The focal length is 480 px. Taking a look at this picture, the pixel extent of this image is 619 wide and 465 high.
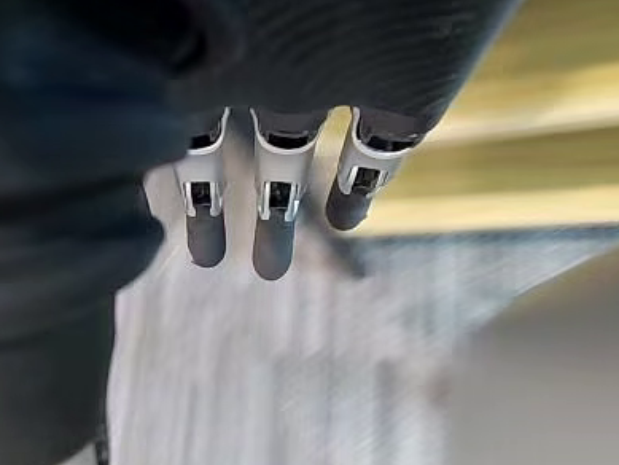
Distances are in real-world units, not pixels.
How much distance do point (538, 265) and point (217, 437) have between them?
434 millimetres

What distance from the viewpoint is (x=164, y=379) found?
64.5cm

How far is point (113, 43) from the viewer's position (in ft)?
0.155

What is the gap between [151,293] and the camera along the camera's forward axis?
0.694m

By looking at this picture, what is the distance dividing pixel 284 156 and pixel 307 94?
0.054 m

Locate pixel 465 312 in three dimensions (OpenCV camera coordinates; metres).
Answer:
(0.173, 0.092, 0.569)

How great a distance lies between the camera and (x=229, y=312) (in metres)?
0.650

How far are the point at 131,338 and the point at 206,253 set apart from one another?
0.582m

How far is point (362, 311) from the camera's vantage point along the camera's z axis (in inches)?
23.66

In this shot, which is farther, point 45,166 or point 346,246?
point 346,246

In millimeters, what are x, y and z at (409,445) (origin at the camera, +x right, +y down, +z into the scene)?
(111, 237, 540)

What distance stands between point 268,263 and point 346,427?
44.6 cm

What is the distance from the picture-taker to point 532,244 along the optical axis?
22.56 inches

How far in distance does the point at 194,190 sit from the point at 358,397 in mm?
486

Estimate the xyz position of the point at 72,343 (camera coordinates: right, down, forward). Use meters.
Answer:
(-0.028, 0.013, 0.052)

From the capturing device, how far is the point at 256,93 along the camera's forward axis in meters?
0.074

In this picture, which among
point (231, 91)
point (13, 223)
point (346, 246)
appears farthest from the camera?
point (346, 246)

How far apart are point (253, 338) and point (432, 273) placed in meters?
0.238

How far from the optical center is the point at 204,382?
627 millimetres

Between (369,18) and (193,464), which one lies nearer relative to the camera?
(369,18)

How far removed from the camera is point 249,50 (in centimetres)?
6.5

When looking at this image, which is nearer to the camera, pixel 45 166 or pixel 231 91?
pixel 45 166

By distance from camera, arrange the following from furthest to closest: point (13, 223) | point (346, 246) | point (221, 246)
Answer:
point (346, 246) > point (221, 246) > point (13, 223)
